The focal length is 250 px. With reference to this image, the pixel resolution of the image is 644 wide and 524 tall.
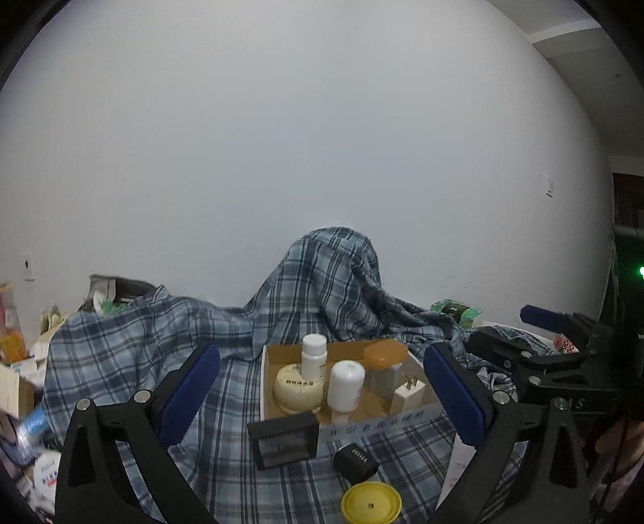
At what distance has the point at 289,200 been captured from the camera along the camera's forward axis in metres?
0.54

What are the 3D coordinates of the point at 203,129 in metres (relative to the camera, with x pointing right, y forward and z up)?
(-0.269, 0.449, 0.322)

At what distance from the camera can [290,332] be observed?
0.42m

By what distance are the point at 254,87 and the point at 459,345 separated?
715 mm

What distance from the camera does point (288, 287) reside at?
0.41m

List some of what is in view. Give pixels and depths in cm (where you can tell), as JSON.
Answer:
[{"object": "white plug", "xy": [409, 394], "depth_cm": 27.5}, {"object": "white pill bottle", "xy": [314, 355], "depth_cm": 29.4}, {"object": "yellow lid", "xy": [371, 502]}, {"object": "black framed case", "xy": [284, 439], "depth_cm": 19.8}, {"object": "round cream tin", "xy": [298, 388], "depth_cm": 28.8}, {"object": "white cylinder", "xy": [345, 383], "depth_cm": 25.5}]

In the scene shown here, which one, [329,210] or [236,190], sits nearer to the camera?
[236,190]

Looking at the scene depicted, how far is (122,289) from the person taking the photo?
0.41 meters

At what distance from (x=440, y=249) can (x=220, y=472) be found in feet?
2.37

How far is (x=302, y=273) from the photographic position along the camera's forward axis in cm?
42.0

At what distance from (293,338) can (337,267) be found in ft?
0.48

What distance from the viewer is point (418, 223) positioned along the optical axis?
0.63m

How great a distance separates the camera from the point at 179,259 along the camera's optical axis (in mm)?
504

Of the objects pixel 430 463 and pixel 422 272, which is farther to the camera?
pixel 422 272

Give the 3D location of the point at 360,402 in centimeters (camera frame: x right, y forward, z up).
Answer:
(5.6, 32.8, -19.2)

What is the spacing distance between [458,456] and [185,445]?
305 mm

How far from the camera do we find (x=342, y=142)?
1.746ft

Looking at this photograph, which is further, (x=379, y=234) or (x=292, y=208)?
(x=379, y=234)
